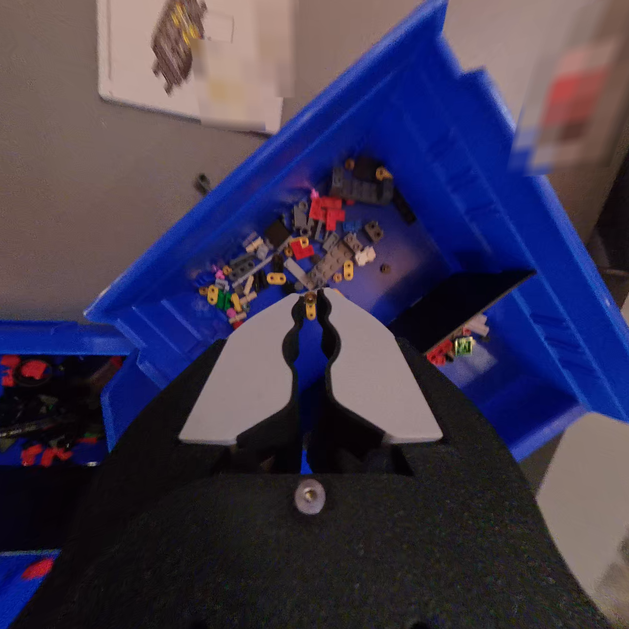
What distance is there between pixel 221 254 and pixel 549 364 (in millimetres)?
272

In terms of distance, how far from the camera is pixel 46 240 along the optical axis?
21.0 cm

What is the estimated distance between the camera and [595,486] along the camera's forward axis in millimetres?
310

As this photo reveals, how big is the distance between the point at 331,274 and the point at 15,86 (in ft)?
0.853

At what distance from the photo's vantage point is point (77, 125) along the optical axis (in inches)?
7.59

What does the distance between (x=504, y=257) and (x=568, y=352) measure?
8.7cm

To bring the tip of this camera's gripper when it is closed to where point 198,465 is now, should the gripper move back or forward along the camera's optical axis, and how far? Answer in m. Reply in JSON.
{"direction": "back", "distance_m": 0.085}

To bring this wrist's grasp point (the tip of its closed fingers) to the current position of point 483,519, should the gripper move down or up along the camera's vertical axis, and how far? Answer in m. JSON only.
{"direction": "down", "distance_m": 0.046}

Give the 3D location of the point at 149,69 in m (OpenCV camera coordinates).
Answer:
(-0.117, -0.173, 0.187)

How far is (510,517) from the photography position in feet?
0.164

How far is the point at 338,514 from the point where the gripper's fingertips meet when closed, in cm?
10.7

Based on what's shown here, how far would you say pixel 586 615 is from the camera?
1.57 inches

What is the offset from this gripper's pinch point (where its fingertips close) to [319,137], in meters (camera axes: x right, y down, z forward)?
(0.004, -0.082, -0.006)

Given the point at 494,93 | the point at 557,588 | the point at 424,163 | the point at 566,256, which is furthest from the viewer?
the point at 424,163

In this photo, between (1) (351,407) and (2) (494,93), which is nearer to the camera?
(1) (351,407)

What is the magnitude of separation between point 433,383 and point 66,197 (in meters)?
0.282

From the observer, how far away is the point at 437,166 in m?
0.168

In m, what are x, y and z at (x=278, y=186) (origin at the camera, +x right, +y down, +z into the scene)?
(-0.021, -0.076, 0.157)

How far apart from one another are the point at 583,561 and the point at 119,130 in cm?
67.8

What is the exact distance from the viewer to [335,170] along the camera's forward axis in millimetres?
195

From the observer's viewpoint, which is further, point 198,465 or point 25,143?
point 25,143

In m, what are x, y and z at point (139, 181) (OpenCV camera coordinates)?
(-0.136, -0.103, 0.205)

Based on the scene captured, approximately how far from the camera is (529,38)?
0.200m

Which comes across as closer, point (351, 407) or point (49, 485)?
point (351, 407)

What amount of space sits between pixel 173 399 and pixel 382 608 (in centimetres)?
6.3

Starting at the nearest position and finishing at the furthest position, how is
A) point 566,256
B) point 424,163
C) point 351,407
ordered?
point 351,407
point 566,256
point 424,163

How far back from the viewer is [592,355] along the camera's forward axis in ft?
0.569
